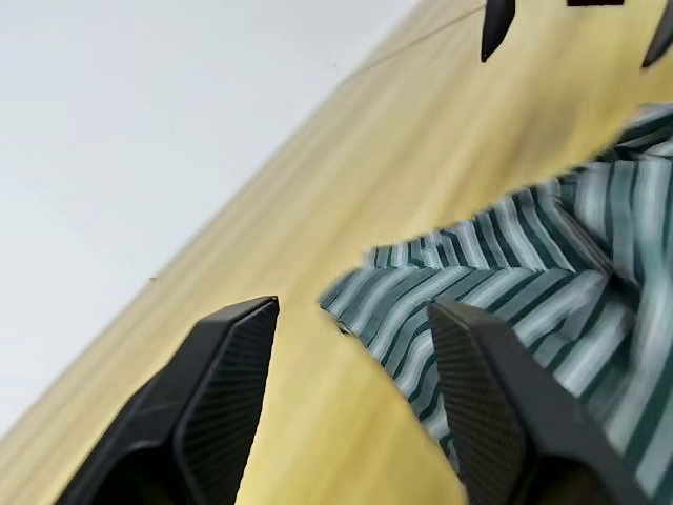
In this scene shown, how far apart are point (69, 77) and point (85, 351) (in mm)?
562

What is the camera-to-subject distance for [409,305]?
0.265m

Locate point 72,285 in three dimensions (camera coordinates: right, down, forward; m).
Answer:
(-0.570, 0.029, 0.675)

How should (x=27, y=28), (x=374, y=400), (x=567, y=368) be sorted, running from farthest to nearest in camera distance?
(x=27, y=28), (x=374, y=400), (x=567, y=368)

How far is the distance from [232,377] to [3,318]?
830 mm

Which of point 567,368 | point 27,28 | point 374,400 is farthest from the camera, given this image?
point 27,28

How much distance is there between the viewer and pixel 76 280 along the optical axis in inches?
26.70

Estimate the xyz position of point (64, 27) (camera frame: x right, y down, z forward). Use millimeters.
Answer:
(-546, -483, 612)

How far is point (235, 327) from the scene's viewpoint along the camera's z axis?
71 millimetres

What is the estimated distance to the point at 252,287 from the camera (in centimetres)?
47.5

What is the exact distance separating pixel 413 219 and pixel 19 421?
2.787 ft

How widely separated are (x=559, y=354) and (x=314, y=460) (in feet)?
0.598

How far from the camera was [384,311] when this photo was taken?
0.281 meters

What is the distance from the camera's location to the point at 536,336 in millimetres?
199

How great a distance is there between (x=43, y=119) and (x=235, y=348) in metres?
0.838

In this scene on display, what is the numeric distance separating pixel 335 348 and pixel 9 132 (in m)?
0.751

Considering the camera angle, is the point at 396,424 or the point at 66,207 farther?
the point at 66,207

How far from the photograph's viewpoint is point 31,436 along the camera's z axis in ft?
1.786

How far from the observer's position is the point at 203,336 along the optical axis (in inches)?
2.71

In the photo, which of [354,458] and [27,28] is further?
[27,28]

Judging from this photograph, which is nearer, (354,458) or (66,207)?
(354,458)

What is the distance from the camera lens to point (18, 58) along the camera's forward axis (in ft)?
1.874

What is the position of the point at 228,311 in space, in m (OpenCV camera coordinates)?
(-0.028, 0.010, 0.080)
